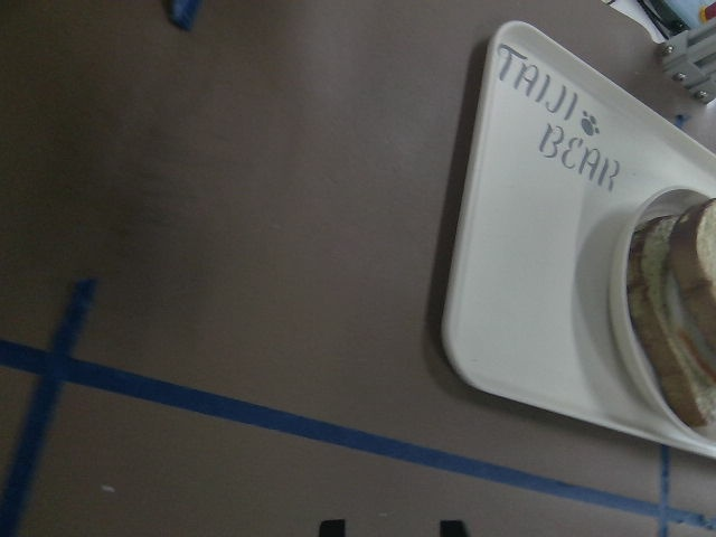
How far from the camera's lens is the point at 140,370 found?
247 mm

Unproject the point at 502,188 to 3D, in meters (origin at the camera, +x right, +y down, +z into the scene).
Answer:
(0.097, -0.056, 0.352)

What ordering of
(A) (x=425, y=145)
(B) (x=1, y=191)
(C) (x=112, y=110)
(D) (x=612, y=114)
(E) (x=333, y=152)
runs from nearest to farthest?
(B) (x=1, y=191)
(C) (x=112, y=110)
(E) (x=333, y=152)
(A) (x=425, y=145)
(D) (x=612, y=114)

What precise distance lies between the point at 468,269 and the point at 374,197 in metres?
0.074

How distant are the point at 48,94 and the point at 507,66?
11.57 inches

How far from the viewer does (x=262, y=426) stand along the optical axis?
26.2 cm

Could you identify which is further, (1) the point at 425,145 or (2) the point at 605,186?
(2) the point at 605,186

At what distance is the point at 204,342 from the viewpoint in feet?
0.857

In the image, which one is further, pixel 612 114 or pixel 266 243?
pixel 612 114

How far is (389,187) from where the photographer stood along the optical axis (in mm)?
321

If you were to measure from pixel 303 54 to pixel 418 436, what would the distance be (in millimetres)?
238

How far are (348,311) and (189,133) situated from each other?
0.131 meters

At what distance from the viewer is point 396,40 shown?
34.9cm

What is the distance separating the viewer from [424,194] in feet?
1.078

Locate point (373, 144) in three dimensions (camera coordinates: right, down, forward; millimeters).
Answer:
(9, -79, 323)

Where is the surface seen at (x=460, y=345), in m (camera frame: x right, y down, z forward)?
(0.061, 0.044, 0.311)

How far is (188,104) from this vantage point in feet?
0.939

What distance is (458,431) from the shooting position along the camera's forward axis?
301 millimetres

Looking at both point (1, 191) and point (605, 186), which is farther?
point (605, 186)

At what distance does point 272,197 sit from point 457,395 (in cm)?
15.7

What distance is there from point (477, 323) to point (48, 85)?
0.267 meters

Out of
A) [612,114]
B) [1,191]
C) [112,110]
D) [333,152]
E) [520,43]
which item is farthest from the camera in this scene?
[612,114]

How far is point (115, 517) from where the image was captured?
230mm
